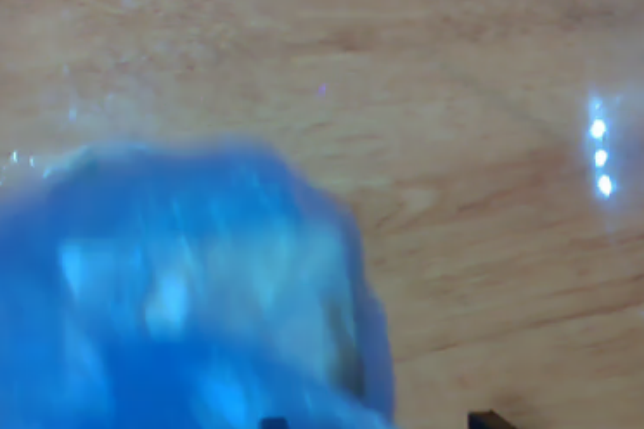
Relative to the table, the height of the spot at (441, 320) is 0 in.
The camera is 14 in above the table.
